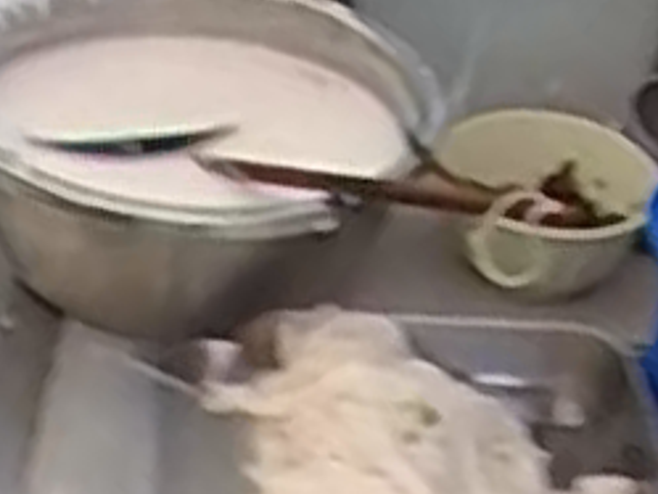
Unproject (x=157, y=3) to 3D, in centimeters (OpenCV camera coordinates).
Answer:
(-10.1, -14.3, 98.8)

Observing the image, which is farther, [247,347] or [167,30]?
[167,30]

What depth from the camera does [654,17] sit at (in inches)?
40.90

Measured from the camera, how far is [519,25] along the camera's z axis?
1.055 meters

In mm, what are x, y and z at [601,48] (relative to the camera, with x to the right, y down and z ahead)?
(169, -123, 1038)

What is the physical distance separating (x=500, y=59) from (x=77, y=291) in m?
0.336

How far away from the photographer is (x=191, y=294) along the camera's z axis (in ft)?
2.793

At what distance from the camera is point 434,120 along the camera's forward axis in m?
0.882

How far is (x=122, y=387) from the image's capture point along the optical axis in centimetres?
80.2

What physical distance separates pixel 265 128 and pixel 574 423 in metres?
0.261

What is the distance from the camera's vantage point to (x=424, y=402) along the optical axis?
2.439ft

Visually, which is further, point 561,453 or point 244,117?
point 244,117

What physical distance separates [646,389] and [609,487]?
0.056m

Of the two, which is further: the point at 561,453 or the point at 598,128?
the point at 598,128

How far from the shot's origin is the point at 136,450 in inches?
30.14

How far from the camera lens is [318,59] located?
0.955 meters

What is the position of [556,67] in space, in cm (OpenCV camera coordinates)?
(14.3, -11.3, 104.9)

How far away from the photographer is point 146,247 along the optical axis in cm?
83.2

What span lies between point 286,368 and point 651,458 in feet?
0.584

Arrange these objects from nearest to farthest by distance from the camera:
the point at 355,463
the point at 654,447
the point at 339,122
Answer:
the point at 355,463, the point at 654,447, the point at 339,122

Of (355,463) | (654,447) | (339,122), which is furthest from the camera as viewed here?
(339,122)

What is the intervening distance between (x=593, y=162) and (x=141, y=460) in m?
0.328

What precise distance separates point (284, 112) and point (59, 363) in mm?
211
